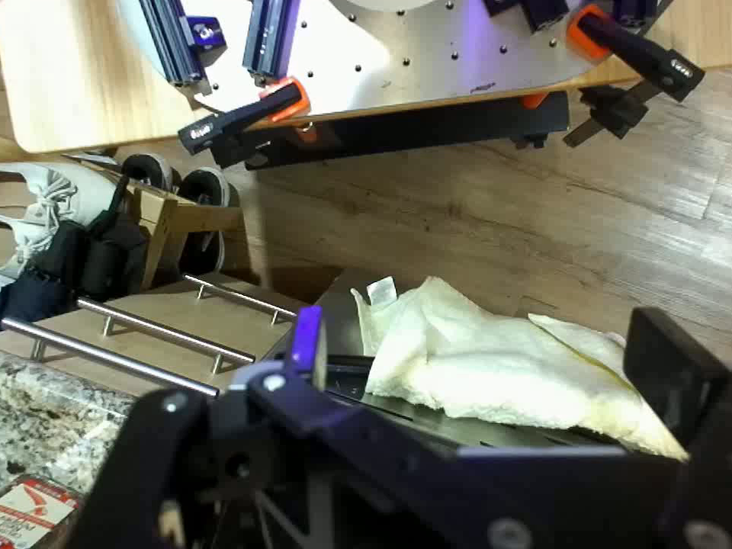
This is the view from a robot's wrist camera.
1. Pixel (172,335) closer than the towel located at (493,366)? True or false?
false
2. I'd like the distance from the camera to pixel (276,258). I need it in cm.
Estimated at 131.8cm.
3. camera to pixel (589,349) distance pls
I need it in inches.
It's 18.3in away.
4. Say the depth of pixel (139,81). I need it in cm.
43.8cm, roughly.
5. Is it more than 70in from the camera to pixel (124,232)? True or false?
false
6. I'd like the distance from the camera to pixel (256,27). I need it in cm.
That's 40.0cm.
